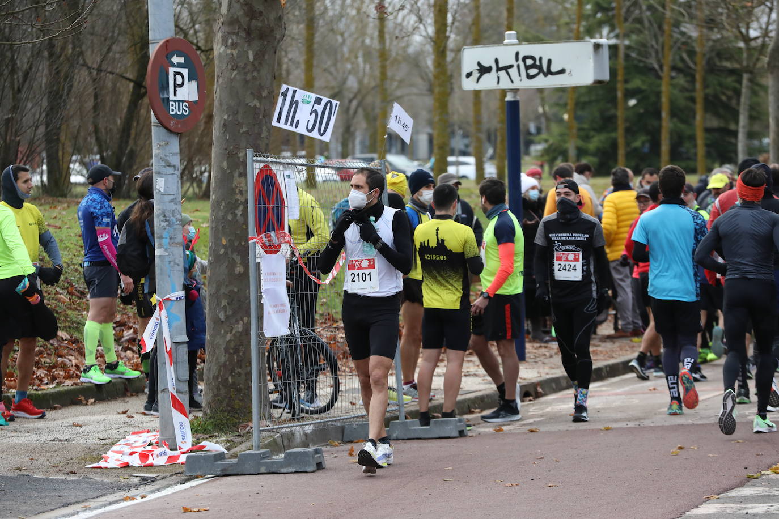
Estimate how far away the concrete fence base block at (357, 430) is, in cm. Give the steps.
Endpoints: (343, 432), (368, 432)
Physical size ≈ 20.9 cm
Apparent size = 368 - 343 = 25 px
Focal length ≈ 2060 px
Distance = focal length * physical size / apparent size = 2060 * 20.9 / 25 = 1722.2 cm
